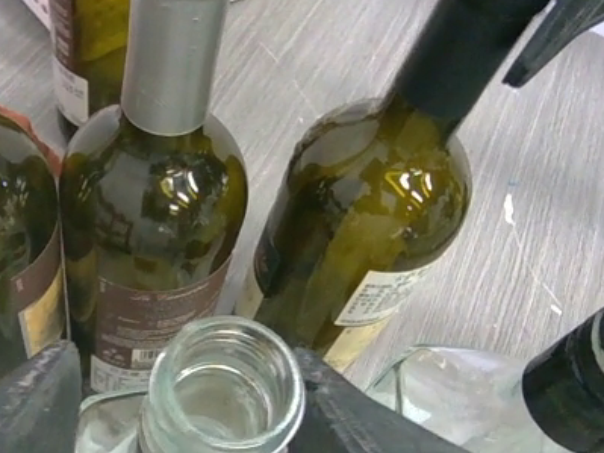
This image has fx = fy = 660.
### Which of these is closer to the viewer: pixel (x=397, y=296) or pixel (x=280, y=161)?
pixel (x=397, y=296)

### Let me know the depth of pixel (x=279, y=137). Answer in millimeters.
538 millimetres

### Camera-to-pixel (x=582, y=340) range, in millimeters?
165 millimetres

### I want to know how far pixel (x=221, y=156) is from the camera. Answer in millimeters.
240 millimetres

